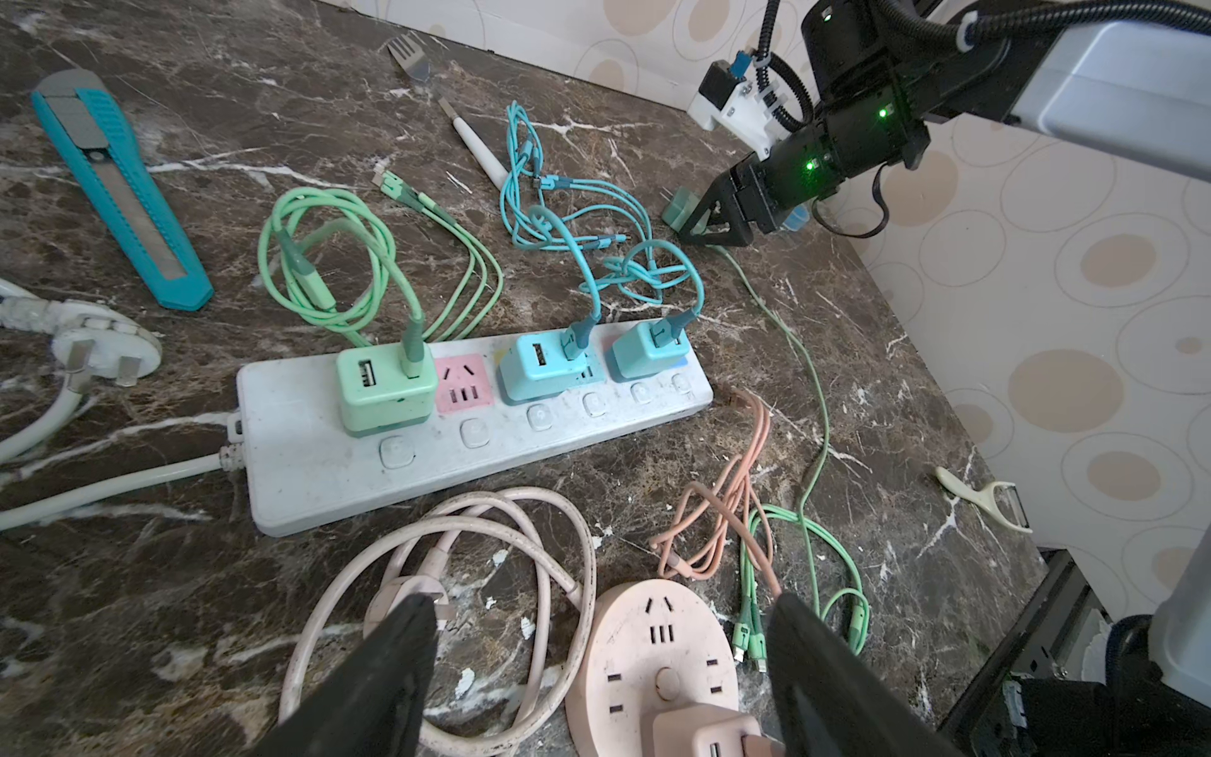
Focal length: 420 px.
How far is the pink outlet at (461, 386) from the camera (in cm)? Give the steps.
Real size ≈ 3.2 cm
Endpoints: (457, 355), (465, 409)
Apparent size = √((465 − 457)² + (409 − 355)²) = 55 px
Distance = focal length × real size ÷ apparent size = 420 × 3.2 ÷ 55 = 24.4 cm
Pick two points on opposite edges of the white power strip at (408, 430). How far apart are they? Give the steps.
Real size ≈ 29.6 cm
Endpoints: (243, 452), (711, 390)
Apparent size = √((711 − 243)² + (452 − 390)²) = 472 px
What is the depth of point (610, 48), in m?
0.553
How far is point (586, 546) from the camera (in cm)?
25.6
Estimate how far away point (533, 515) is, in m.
0.271
